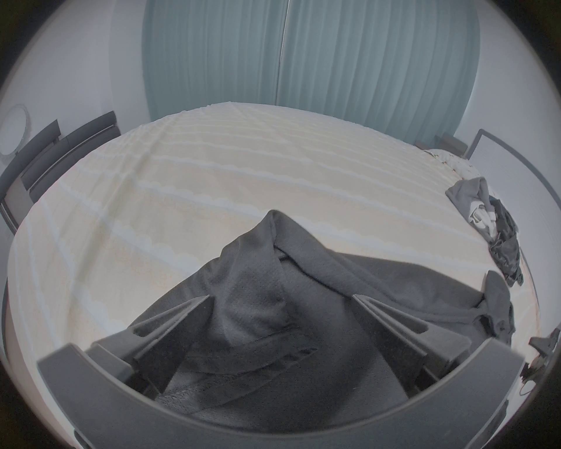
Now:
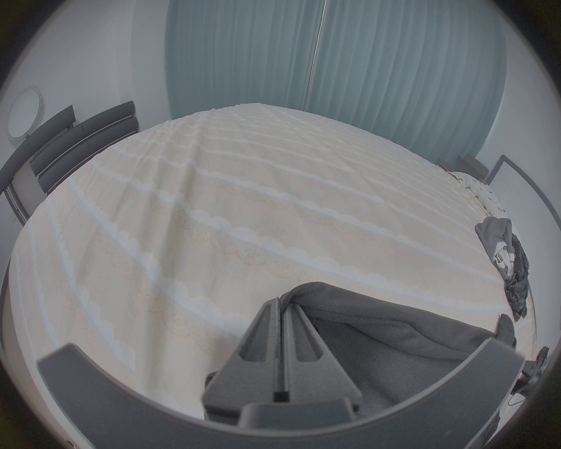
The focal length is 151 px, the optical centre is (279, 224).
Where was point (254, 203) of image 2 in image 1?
[182, 170]
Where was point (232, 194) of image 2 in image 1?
[169, 166]
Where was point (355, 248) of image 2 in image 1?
[253, 190]
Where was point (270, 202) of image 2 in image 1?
[194, 167]
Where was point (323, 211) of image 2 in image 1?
[236, 169]
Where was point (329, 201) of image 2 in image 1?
[246, 162]
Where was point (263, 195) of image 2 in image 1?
[191, 164]
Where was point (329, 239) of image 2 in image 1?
[230, 185]
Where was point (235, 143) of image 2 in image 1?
[188, 134]
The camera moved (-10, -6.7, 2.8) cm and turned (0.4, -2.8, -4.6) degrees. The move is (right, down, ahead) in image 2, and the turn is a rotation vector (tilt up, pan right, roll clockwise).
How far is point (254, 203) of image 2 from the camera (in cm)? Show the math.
In image 1: (182, 170)
Lens distortion: too large to triangulate
Estimated depth ≈ 17.7 cm
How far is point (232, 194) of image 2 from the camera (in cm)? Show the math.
In image 1: (169, 166)
Lens distortion: too large to triangulate
Estimated depth ≈ 18.2 cm
